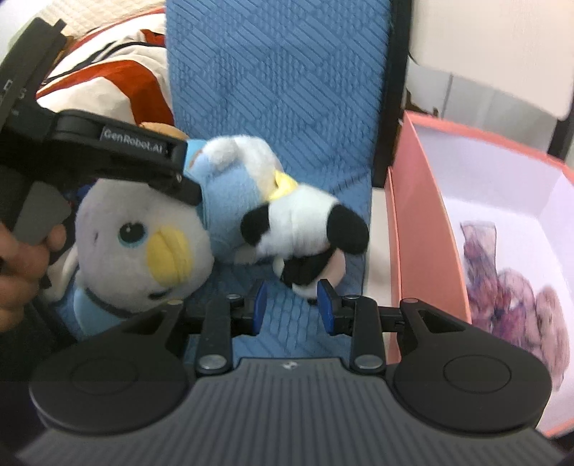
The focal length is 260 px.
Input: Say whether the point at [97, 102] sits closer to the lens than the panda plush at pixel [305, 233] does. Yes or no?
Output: No.
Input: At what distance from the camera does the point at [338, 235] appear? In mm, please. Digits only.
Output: 175
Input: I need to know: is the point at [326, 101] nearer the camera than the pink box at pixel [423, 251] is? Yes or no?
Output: No.
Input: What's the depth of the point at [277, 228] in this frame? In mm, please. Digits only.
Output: 193
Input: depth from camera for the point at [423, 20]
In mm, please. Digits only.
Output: 209
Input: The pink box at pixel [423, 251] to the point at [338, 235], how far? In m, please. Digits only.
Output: 0.072
